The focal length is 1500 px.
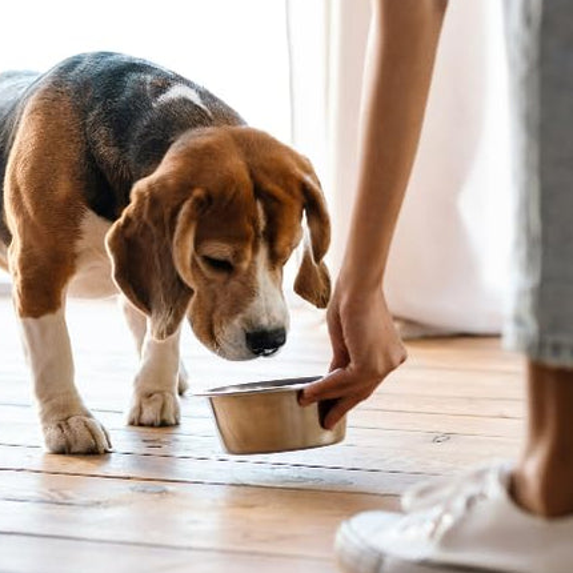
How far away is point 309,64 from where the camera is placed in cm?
424

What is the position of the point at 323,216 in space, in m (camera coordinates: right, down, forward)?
(0.06, -0.11, 2.37)

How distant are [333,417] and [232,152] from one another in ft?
1.47

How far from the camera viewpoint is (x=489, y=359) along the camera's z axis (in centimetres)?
352

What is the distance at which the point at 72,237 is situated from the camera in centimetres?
245

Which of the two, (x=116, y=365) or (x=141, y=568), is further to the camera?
(x=116, y=365)

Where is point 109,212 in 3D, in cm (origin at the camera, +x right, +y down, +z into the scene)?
(-29, -12, 246)

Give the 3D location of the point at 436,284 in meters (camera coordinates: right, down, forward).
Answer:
(0.39, -0.01, 3.95)

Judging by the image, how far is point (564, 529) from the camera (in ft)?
4.72

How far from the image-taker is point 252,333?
226cm

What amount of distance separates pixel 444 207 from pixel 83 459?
1.77m

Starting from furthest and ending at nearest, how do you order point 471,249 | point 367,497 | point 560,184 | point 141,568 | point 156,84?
1. point 471,249
2. point 156,84
3. point 367,497
4. point 141,568
5. point 560,184

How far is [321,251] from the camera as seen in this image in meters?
2.42

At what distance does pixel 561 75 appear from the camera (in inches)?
52.8

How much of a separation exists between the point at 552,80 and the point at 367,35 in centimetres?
259

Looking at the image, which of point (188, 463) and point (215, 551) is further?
point (188, 463)

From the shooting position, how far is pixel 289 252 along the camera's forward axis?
2337mm

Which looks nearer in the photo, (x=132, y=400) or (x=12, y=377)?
(x=132, y=400)

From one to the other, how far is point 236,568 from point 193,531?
19 cm

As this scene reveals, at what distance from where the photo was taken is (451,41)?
3890 mm

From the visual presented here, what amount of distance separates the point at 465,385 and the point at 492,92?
3.63 ft

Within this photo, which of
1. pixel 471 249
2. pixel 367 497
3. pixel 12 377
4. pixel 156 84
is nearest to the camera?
pixel 367 497

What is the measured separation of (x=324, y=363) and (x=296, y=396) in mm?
1419
